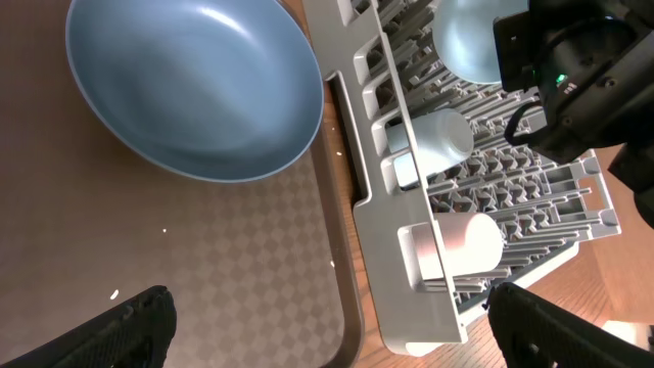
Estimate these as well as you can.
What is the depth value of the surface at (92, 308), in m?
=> 0.226 m.
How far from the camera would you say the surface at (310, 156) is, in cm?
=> 36.1 cm.
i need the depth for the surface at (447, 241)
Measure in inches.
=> 12.5 in.
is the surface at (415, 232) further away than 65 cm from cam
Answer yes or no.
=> No.
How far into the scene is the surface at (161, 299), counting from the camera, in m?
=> 0.089 m.
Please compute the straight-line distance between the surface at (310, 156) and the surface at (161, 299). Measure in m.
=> 0.279 m.
